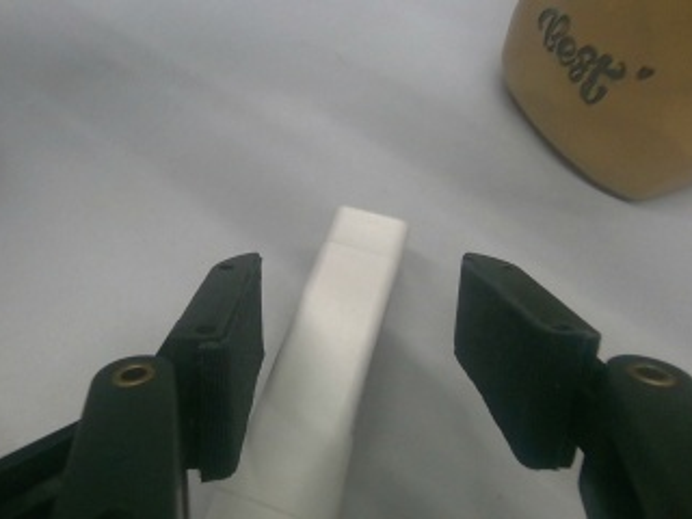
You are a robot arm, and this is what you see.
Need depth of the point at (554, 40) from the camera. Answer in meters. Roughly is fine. 0.14 m
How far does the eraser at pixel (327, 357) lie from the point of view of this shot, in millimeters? 100 mm
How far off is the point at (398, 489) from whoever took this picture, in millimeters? 106 mm
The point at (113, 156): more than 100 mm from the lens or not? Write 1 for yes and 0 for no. 1
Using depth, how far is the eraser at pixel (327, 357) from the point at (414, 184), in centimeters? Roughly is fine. 7 cm
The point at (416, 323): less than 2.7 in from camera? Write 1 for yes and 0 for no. 0
